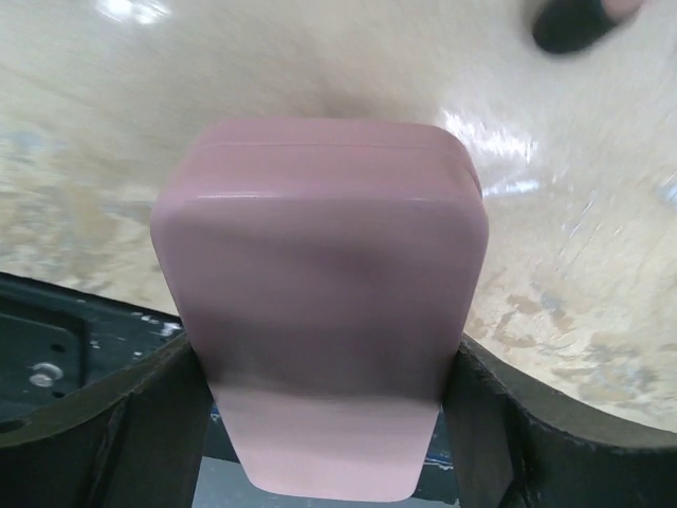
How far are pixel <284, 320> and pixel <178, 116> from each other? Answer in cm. Approximately 9.9 centimetres.
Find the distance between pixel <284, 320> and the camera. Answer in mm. Its depth is about 101 millimetres.
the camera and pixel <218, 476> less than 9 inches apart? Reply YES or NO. NO
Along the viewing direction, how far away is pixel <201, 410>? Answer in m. Roughly 0.125 metres from the viewpoint.
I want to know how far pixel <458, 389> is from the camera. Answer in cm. Looks like 11.6 centimetres.
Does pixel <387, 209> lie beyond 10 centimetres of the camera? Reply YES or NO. NO
